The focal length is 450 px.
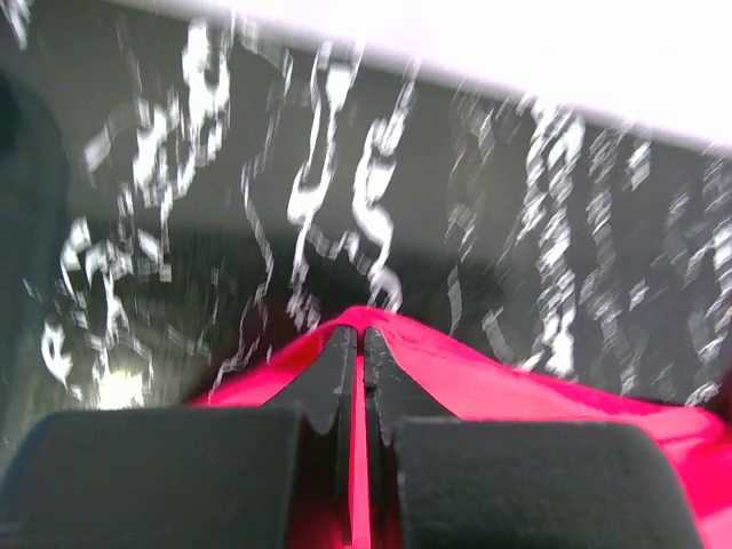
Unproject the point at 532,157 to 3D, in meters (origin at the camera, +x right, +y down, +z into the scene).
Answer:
(0.116, -0.086, 0.313)

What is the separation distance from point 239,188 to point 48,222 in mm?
96

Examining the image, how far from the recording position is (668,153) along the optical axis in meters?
0.353

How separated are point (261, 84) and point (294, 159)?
4.7 cm

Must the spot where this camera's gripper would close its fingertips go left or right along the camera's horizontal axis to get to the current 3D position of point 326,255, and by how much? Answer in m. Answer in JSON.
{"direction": "left", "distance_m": 0.023}

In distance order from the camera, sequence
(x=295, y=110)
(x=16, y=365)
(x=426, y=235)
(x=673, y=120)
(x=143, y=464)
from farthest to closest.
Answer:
(x=673, y=120)
(x=426, y=235)
(x=295, y=110)
(x=16, y=365)
(x=143, y=464)

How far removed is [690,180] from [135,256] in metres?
0.411

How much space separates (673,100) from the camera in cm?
31.5

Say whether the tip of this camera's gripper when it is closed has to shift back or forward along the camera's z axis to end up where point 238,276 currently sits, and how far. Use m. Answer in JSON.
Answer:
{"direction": "forward", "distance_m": 0.101}

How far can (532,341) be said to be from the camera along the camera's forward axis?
30.9 cm

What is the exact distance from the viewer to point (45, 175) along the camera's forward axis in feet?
0.730

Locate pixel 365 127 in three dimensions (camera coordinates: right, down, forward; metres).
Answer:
(-0.001, -0.094, 0.275)

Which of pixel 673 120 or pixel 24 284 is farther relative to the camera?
pixel 673 120

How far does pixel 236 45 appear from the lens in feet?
0.829

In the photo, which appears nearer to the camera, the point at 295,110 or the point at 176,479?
the point at 176,479

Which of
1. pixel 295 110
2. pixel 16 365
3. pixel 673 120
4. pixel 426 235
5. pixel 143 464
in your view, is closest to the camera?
pixel 143 464

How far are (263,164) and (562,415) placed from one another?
25.2cm

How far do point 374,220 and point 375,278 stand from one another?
3.6cm

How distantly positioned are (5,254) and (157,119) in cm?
10.1

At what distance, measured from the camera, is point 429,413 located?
0.250 feet

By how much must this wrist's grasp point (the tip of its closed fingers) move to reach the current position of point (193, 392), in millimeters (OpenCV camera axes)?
(-93, 43, 92)

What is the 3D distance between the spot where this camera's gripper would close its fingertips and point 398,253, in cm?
13.7

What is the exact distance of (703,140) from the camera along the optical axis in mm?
359

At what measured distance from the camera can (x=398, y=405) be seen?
79 mm

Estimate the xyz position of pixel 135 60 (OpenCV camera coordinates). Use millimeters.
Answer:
(-125, -117, 237)

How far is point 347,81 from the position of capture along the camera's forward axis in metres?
0.272

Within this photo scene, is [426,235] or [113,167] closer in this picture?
[113,167]
